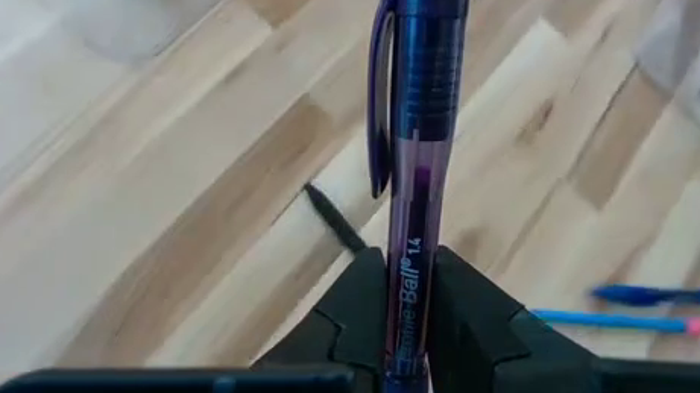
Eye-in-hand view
Operator: Seen from the camera, which is farther off, the purple ballpoint pen located at (415,138) or the spot at (611,337)?
Robot: spot at (611,337)
Operator: Looking at this photo, what's the depth of the spot at (500,361)? [cm] Number only.
Robot: 6
Operator: which is deeper the spot at (99,146) or the spot at (548,111)
Robot: spot at (548,111)
